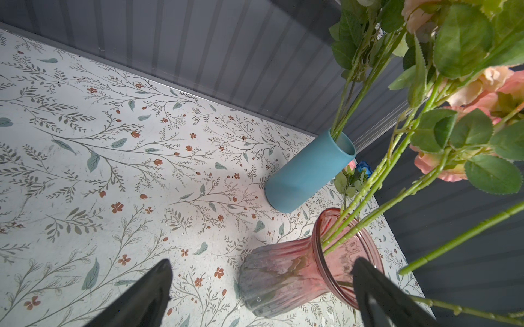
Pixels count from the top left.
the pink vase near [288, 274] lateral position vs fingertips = Right 3.5 centimetres
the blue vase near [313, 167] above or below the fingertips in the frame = Above
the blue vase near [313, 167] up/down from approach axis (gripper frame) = Down 8.0 centimetres
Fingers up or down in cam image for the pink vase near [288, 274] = Down
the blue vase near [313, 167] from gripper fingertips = 28.4 centimetres
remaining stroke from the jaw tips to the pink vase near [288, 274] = 9.5 centimetres
